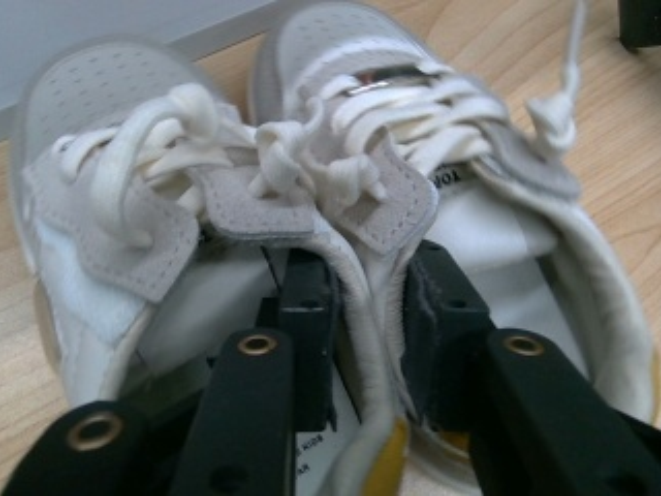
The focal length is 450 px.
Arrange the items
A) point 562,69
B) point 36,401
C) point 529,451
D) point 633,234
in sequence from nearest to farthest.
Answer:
1. point 529,451
2. point 36,401
3. point 633,234
4. point 562,69

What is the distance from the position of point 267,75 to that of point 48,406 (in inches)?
4.66

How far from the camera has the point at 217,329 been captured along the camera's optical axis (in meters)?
0.09

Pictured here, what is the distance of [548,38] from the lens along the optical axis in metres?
0.20

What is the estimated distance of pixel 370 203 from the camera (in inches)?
3.67

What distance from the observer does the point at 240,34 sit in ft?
0.60

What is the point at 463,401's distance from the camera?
0.08 m

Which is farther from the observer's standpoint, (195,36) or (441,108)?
(195,36)

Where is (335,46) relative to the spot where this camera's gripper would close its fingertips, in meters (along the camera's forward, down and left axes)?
(0.014, -0.065, 0.006)

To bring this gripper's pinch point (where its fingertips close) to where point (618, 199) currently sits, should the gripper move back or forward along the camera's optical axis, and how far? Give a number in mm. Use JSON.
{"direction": "forward", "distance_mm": 59}

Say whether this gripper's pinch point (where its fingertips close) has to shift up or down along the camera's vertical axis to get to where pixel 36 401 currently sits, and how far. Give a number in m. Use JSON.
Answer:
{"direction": "down", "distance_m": 0.039}

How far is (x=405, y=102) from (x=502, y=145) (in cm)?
2.4

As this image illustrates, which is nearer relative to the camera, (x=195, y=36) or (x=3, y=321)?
(x=3, y=321)

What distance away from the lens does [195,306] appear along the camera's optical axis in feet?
0.30

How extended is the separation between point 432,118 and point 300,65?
0.142ft

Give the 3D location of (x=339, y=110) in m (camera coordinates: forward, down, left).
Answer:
(0.103, -0.032, -0.002)

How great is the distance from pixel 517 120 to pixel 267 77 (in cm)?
10.6

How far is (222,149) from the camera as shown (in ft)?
0.31

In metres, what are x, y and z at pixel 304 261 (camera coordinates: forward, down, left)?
(0.090, 0.003, 0.005)

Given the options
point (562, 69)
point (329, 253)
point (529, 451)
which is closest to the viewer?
point (529, 451)

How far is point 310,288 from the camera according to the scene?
0.08 meters

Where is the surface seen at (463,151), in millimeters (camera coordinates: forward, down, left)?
(102, -22, -30)

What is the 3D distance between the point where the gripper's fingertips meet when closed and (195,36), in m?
0.12

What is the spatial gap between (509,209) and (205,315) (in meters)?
0.07

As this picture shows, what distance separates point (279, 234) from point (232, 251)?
0.043 feet

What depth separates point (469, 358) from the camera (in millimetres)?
75

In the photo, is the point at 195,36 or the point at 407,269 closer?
the point at 407,269
